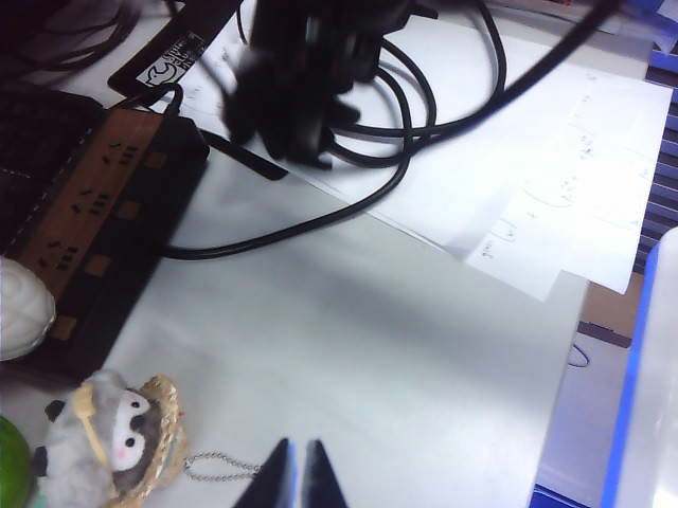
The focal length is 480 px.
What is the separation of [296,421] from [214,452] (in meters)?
0.049

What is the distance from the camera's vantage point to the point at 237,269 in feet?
1.099

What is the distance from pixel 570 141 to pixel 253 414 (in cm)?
30.7

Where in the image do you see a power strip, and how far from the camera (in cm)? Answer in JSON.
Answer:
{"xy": [86, 212], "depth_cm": 32.2}

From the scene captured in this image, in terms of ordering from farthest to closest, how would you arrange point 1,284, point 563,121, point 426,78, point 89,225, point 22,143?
point 426,78, point 563,121, point 22,143, point 89,225, point 1,284

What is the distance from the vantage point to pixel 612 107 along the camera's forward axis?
1.288ft

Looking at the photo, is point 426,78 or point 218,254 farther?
point 426,78

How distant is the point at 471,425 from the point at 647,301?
145 mm

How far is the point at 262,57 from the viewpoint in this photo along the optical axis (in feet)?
0.722

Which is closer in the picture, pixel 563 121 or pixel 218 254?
pixel 218 254

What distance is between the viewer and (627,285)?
12.39 inches

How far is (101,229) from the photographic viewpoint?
0.314 m

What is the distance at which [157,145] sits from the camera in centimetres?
34.4

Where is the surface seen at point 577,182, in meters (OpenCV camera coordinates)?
(0.170, -0.054, 0.357)

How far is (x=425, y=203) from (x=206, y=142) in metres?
0.176

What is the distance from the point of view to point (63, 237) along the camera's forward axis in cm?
31.4

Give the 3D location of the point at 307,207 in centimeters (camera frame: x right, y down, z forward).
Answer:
(-3.0, -3.5, 35.9)

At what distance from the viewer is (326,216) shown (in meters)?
0.347
